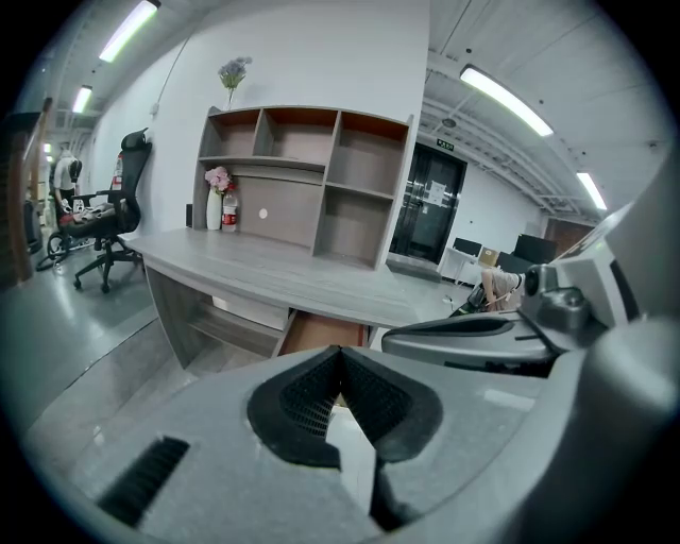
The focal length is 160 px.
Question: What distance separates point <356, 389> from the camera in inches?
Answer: 3.3 inches

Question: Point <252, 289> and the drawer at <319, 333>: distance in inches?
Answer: 8.0 inches

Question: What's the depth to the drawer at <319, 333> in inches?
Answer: 15.9 inches

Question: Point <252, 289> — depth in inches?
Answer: 12.2 inches

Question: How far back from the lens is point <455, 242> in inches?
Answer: 117.9 inches

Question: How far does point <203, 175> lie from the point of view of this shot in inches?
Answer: 21.2 inches

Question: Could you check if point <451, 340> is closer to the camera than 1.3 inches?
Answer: No

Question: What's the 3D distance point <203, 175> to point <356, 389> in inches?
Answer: 36.6 inches

